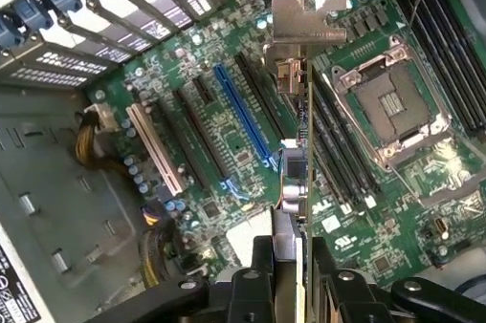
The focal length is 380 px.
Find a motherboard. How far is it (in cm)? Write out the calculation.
Pixel: (429, 161)
Opposite edges: (169, 212), (480, 38)
Apparent size = √((480 - 169)² + (212 - 38)²) = 356 px
Physical size ≈ 30.4 cm
Distance from the camera = focal length · physical size / apparent size = 380 · 30.4 / 356 = 32.4 cm
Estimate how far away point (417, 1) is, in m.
0.312
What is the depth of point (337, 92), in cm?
32.0
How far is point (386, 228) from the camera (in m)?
0.326
